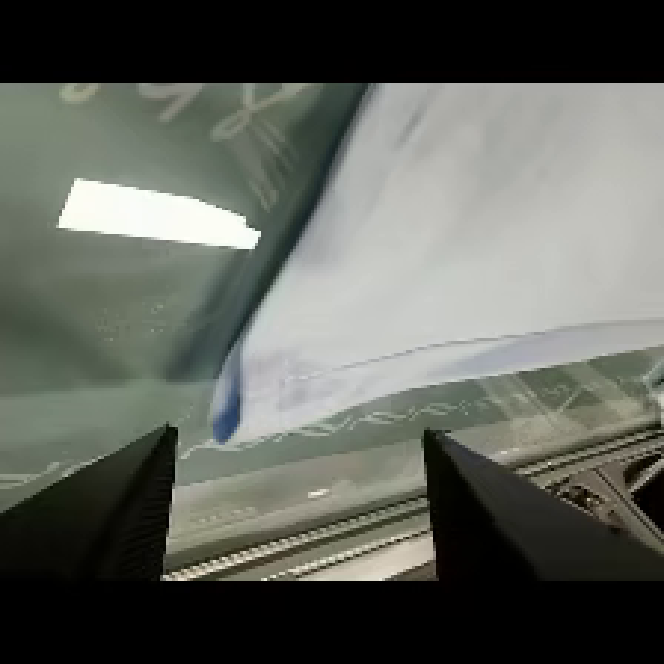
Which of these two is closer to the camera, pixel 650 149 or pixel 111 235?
pixel 111 235

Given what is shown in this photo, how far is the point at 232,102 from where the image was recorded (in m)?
0.134

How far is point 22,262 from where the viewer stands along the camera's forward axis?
137 mm

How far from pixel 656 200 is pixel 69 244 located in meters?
0.207

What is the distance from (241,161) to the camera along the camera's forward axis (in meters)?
0.145

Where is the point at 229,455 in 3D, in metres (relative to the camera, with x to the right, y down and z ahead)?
(-0.026, 0.037, 0.235)

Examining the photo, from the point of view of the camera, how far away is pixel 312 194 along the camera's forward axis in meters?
0.163

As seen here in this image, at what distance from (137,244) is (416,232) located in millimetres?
80

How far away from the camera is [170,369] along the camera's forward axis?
18.4cm

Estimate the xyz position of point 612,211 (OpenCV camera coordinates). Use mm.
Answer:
(103, -45, 242)

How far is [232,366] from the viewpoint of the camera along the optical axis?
0.197 meters

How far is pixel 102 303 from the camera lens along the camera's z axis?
155 mm

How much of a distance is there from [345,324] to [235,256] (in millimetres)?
55

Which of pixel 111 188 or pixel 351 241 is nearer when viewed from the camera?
pixel 111 188

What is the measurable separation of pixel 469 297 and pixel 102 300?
0.418 ft

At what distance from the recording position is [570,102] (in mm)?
185

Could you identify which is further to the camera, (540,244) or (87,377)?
(540,244)

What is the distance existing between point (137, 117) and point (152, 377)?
7.6cm

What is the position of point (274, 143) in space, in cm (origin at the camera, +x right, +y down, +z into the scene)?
(-0.7, -4.1, 14.6)

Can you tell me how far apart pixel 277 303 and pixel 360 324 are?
0.121 feet

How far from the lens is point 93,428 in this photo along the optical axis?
0.613 ft
